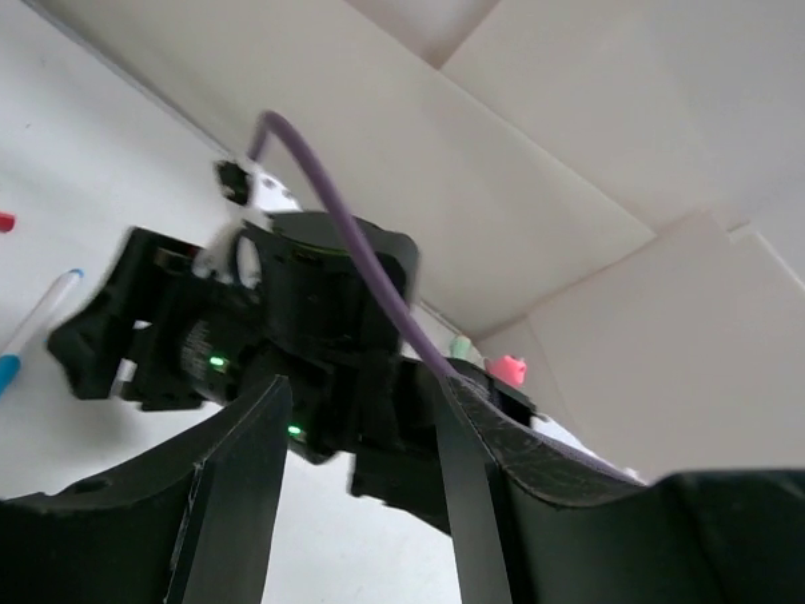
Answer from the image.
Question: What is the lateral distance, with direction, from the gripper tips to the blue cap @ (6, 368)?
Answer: 22.1 cm left

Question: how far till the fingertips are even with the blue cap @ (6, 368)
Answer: 9.8 cm

